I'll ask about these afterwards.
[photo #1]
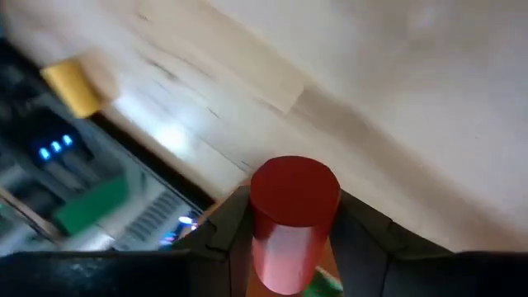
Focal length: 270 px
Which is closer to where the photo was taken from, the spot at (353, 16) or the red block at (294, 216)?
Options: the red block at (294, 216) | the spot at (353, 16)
the red block at (294, 216)
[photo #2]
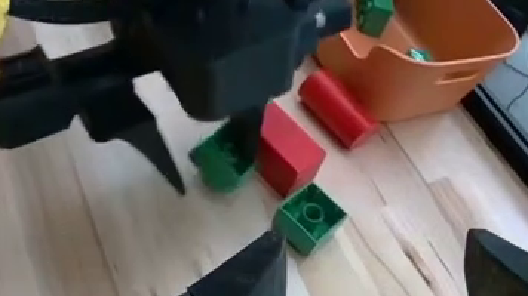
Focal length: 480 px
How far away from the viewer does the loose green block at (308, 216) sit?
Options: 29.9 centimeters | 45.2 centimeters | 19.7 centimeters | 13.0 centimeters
29.9 centimeters
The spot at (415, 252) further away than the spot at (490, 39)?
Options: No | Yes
No
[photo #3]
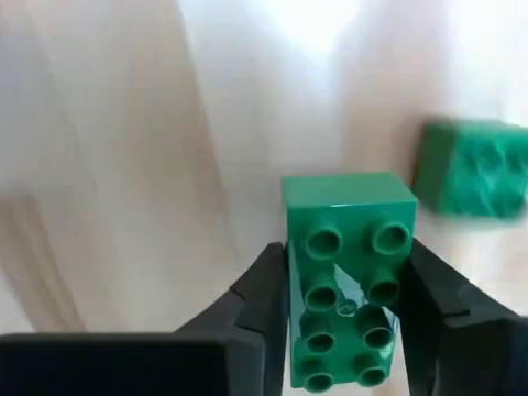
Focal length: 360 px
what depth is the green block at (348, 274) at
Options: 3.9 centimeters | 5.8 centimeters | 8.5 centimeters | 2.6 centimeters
8.5 centimeters
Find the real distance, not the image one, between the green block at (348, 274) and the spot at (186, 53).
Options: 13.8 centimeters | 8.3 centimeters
8.3 centimeters
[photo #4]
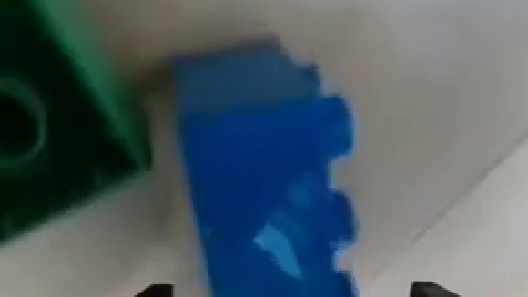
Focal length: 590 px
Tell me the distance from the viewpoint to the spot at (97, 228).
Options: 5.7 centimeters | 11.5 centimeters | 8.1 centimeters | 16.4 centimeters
11.5 centimeters
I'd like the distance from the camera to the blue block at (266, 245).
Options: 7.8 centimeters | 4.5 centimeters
7.8 centimeters
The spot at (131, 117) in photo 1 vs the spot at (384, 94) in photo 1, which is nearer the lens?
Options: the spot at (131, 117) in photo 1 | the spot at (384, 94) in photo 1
the spot at (384, 94) in photo 1
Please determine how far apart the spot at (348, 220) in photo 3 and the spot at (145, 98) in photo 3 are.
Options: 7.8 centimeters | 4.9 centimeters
7.8 centimeters
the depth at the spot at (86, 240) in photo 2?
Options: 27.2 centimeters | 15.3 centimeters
27.2 centimeters
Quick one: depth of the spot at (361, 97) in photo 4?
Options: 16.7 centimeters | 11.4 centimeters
11.4 centimeters
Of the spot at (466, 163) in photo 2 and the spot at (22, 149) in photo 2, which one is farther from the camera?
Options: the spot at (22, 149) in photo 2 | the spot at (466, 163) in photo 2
the spot at (466, 163) in photo 2
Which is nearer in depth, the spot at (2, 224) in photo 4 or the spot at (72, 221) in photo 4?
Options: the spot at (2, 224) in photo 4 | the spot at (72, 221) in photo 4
the spot at (2, 224) in photo 4
